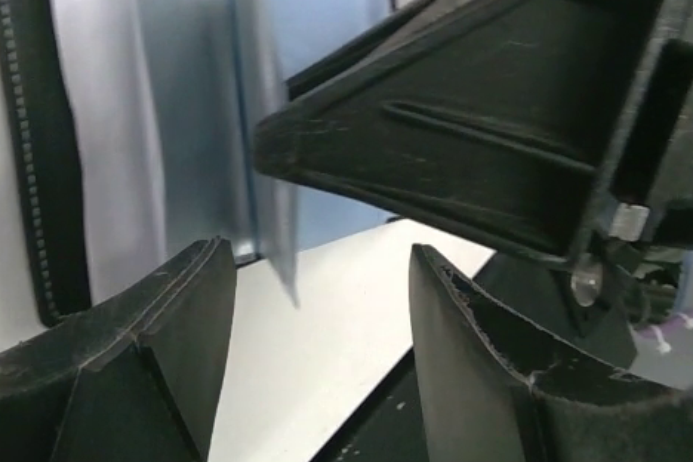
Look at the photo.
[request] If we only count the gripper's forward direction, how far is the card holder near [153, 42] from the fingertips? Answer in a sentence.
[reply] The forward offset of the card holder near [153, 42] from the gripper's fingertips along the gripper's axis is 7.9 cm.
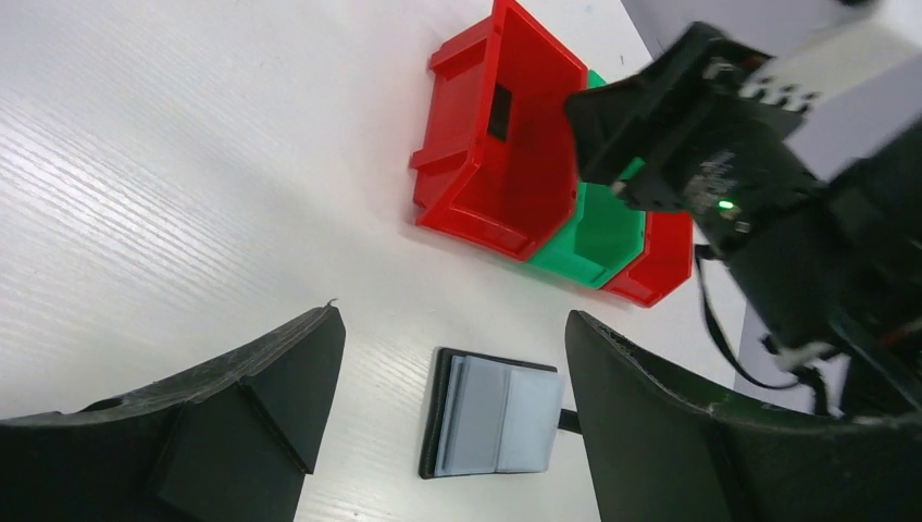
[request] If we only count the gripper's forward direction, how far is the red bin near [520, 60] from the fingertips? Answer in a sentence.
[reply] The forward offset of the red bin near [520, 60] from the gripper's fingertips along the gripper's axis is 31.8 cm.
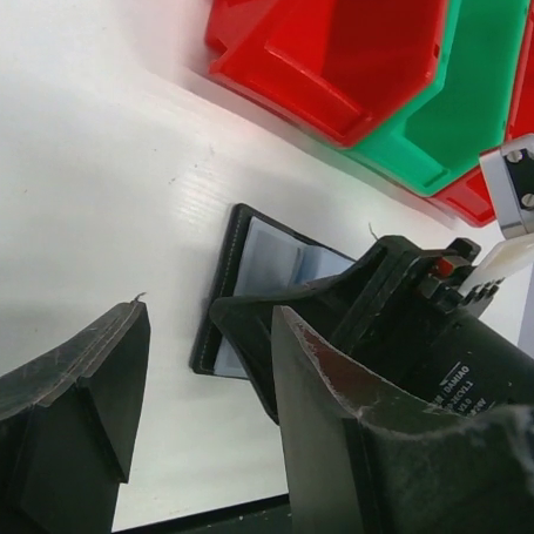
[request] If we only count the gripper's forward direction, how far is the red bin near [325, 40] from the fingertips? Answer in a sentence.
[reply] The forward offset of the red bin near [325, 40] from the gripper's fingertips along the gripper's axis is 23.1 cm.
